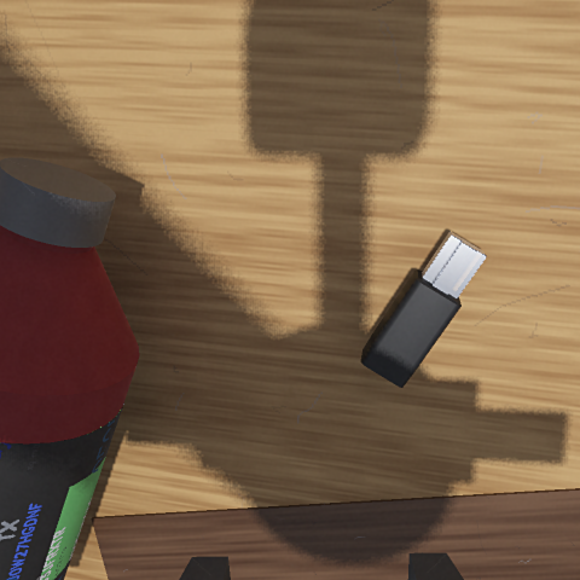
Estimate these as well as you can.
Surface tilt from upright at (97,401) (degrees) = 22°
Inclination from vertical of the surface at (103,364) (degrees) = 13°
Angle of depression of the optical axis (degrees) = 72°
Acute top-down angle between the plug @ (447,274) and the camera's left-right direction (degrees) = 60°
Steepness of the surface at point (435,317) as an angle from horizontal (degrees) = 0°
